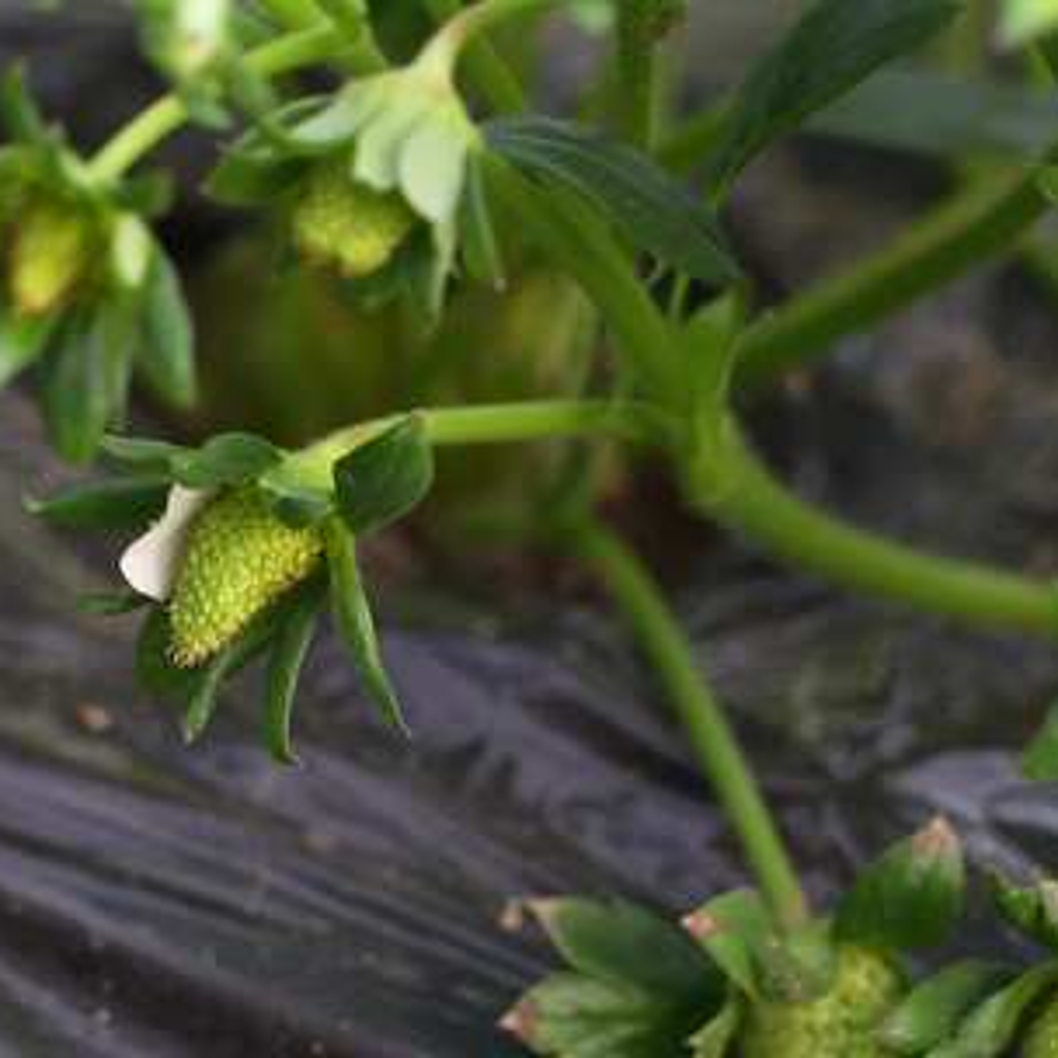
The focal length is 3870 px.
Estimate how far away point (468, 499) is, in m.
0.46
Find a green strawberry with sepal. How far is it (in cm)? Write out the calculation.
Pixel: (252, 558)
Opposite edges: (106, 607), (433, 478)
Span in the image = √((433 - 106)² + (607 - 478)²) = 352 px
Actual span ≈ 2.8 cm
Distance = focal length · actual span / span in the image = 3870 · 2.8 / 352 = 30.8 cm
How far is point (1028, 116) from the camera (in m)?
0.43
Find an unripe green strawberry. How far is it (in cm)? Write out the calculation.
Pixel: (234, 572)
Opposite edges: (172, 659), (273, 516)
Span in the image = √((273 - 172)² + (659 - 516)²) = 175 px
Actual span ≈ 1.4 cm
Distance = focal length · actual span / span in the image = 3870 · 1.4 / 175 = 31.0 cm
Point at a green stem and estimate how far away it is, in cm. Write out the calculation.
Pixel: (697, 718)
Opposite edges: (600, 527), (802, 924)
Span in the image = √((802 - 600)² + (924 - 527)²) = 445 px
Actual span ≈ 4.4 cm
Distance = focal length · actual span / span in the image = 3870 · 4.4 / 445 = 38.3 cm
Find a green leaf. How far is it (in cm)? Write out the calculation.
Pixel: (621, 193)
Opposite edges: (502, 120), (739, 266)
Span in the image = √((739 - 502)² + (266 - 120)²) = 278 px
Actual span ≈ 2.2 cm
Distance = focal length · actual span / span in the image = 3870 · 2.2 / 278 = 30.6 cm
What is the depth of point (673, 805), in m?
0.38
